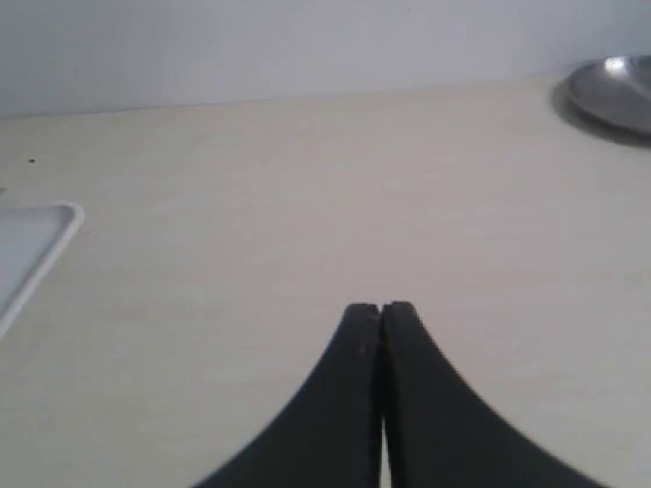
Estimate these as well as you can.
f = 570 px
Which way is the tray near (35, 244) from the gripper, left or right? Left, that's it.
Given the gripper's current pointing direction, how far ahead of the fingertips is the tray near (35, 244)? That'd be 31 cm.
